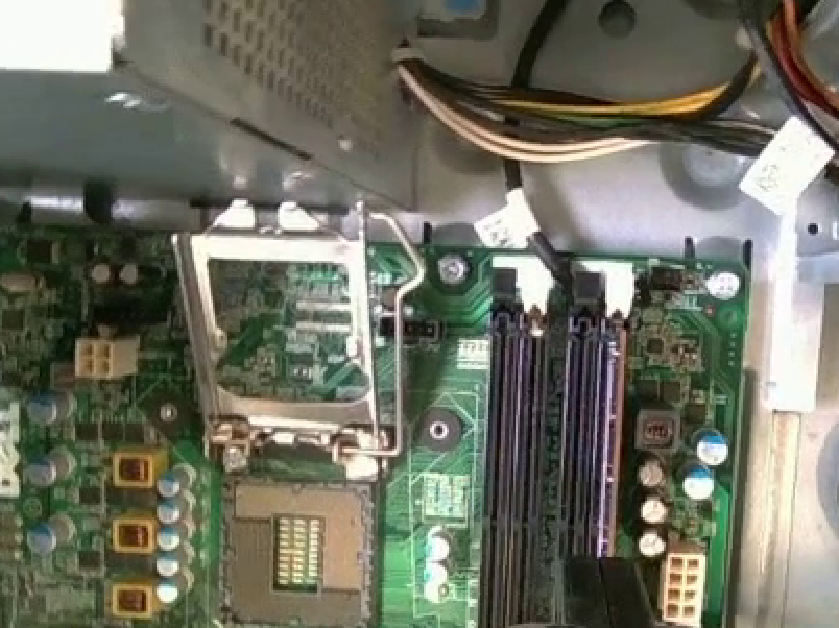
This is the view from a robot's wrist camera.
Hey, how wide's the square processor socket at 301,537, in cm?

Just about 4.0 centimetres.

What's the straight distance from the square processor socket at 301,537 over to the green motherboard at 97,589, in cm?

Around 6.1 centimetres, point to point.

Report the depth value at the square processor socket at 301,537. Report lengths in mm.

228 millimetres, roughly.

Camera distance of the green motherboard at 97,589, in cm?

Looks like 23.1 centimetres.

